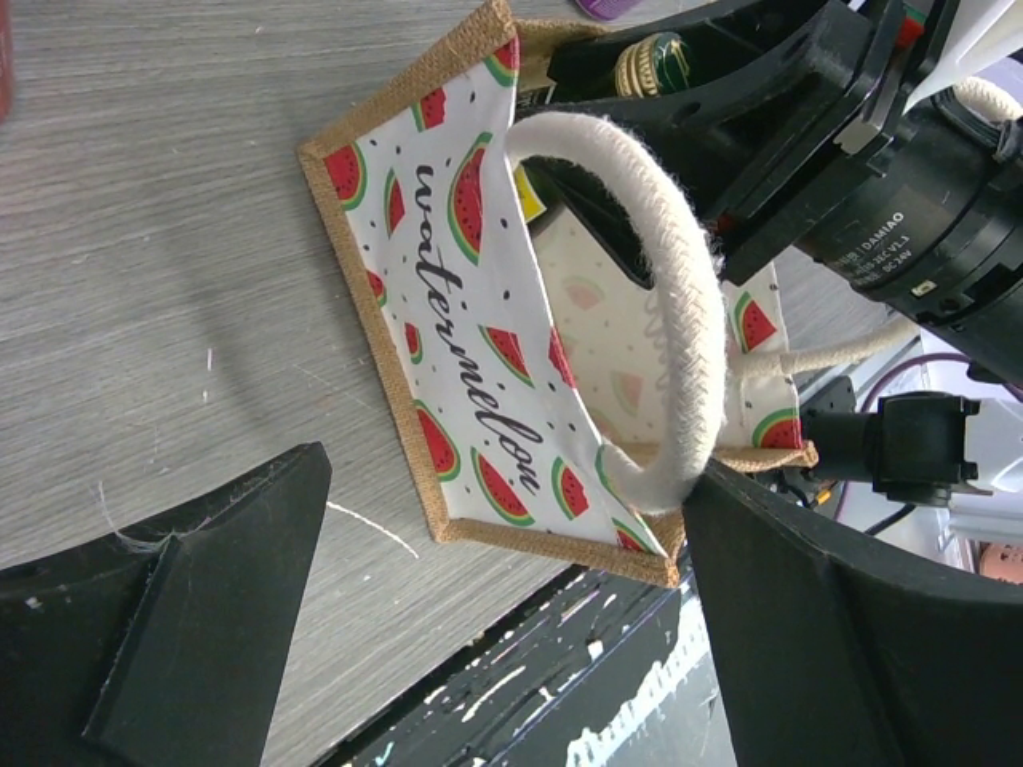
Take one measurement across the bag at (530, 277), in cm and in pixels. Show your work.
Real size ≈ 21.0 cm
Opposite edges: (445, 35), (636, 578)
Size in pixels = √((636 - 445)² + (578 - 35)²) = 576 px
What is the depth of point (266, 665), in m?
0.114
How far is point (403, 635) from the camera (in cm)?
33.7
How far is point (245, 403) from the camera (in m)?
0.292
